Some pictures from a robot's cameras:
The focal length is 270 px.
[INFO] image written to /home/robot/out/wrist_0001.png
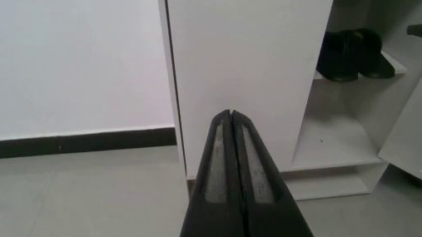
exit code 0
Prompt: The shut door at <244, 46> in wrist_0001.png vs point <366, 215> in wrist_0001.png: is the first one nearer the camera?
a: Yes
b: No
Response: a: Yes

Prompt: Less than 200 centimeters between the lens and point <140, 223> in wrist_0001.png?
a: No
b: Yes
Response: b: Yes

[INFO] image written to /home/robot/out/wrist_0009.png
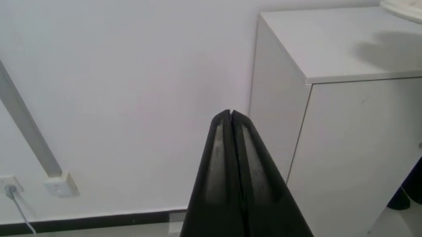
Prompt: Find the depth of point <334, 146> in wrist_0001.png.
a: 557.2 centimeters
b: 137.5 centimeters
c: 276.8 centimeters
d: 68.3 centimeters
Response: d: 68.3 centimeters

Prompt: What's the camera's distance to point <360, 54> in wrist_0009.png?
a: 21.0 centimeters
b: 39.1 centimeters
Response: b: 39.1 centimeters

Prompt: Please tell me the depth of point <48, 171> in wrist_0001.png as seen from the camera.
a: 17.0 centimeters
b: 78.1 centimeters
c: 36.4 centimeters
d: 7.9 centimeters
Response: b: 78.1 centimeters

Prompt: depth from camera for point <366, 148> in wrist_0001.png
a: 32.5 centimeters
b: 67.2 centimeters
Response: b: 67.2 centimeters

